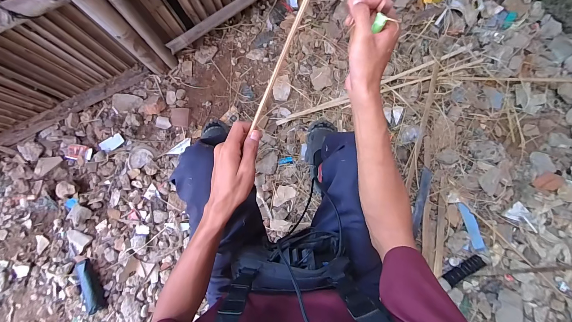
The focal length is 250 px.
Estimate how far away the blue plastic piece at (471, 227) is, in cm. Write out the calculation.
Endpoints: (462, 203), (480, 252)
True size ≈ 20.2 cm
Apparent size = √((480 − 462)² + (252 − 203)²) = 52 px
Distance = focal length × true size / apparent size = 250 × 20.2 / 52 = 97.1 cm
